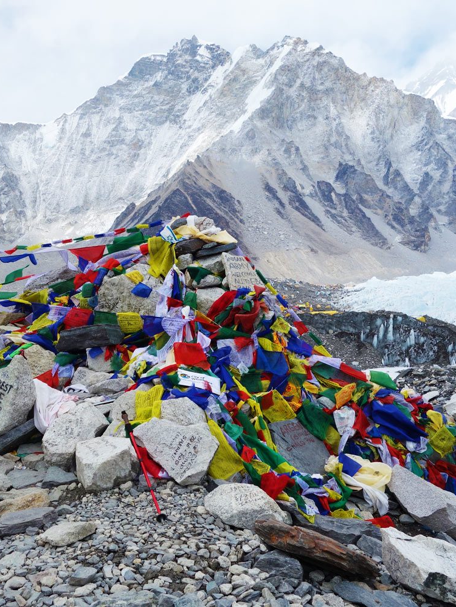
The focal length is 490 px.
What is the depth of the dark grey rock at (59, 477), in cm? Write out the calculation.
Endpoints: (42, 482), (76, 477)
Actual size: about 26.7 cm
Size in pixels = sqrt((76 - 42)^2 + (482 - 477)^2) = 34 px
Distance from the camera = focal length * actual size / size in pixels = 490 * 26.7 / 34 = 384.8 cm
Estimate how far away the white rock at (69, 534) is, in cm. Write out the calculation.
Endpoints: (38, 543), (91, 521)
Actual size: about 34.1 cm
Size in pixels = sqrt((91 - 38)^2 + (543 - 521)^2) = 57 px
Distance from the camera = focal length * actual size / size in pixels = 490 * 34.1 / 57 = 293.1 cm
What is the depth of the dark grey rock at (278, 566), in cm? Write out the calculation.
Endpoints: (254, 563), (303, 572)
Actual size: about 27.7 cm
Size in pixels = sqrt((303 - 254)^2 + (572 - 563)^2) = 50 px
Distance from the camera = focal length * actual size / size in pixels = 490 * 27.7 / 50 = 271.5 cm
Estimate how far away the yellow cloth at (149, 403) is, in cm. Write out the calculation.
Endpoints: (161, 385), (134, 420)
Actual size: about 39.0 cm
Size in pixels = sqrt((161 - 134)^2 + (420 - 385)^2) = 44 px
Distance from the camera = focal length * actual size / size in pixels = 490 * 39.0 / 44 = 434.3 cm
